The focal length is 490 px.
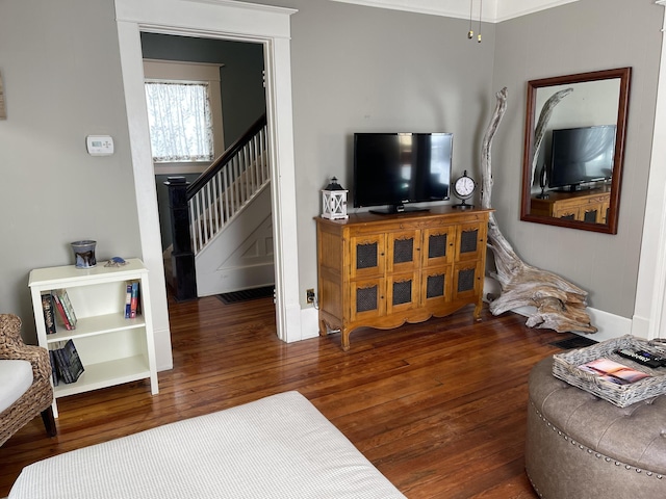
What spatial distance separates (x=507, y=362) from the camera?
3.45 m

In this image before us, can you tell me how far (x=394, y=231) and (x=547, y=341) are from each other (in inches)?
58.1

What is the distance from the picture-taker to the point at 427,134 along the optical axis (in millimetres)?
3984

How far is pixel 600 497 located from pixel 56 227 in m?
3.06

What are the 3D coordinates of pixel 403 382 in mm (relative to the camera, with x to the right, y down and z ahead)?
(455, 860, 3188)

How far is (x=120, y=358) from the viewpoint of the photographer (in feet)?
10.6

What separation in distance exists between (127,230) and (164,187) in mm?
3034

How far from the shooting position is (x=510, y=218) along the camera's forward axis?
4504 millimetres

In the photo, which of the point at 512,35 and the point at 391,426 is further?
the point at 512,35

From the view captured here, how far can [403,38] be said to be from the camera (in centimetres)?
397

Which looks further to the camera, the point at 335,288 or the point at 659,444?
the point at 335,288

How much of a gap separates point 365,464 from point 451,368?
6.49 ft

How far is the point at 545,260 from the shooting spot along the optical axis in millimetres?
4238

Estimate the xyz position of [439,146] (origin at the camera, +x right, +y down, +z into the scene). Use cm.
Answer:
(88, -86, 407)

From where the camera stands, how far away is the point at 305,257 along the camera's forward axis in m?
3.88

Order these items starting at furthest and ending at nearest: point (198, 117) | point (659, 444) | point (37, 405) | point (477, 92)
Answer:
point (198, 117) → point (477, 92) → point (37, 405) → point (659, 444)

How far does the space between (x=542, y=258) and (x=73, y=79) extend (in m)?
3.77

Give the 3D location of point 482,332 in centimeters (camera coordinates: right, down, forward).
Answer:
(122, 68, 402)

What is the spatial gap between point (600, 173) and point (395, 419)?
8.01ft

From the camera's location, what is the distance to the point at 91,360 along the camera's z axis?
3.15 meters

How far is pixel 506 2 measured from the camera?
13.9ft

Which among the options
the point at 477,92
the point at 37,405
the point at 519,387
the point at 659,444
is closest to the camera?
the point at 659,444
